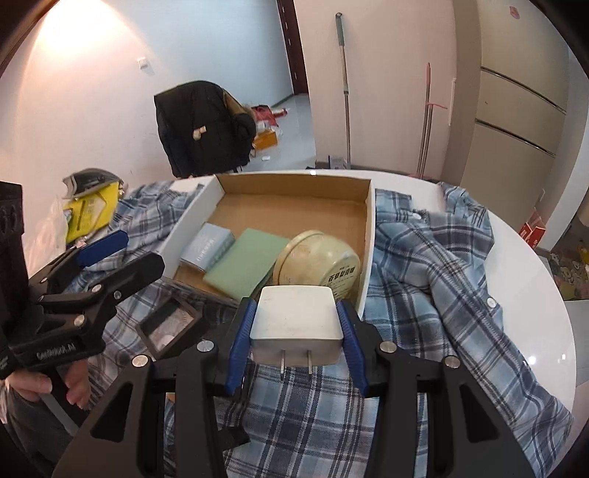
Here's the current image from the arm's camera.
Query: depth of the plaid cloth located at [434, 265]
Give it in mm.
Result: Approx. 190mm
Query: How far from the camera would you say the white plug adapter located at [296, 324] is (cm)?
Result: Approx. 10.7cm
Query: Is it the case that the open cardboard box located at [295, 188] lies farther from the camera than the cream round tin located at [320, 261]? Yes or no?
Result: Yes
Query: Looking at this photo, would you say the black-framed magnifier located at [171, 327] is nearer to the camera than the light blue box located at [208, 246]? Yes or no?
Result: Yes
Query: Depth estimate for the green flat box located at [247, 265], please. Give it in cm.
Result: Approx. 25.7cm
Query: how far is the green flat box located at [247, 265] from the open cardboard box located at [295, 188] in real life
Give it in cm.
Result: Approx. 13.0cm
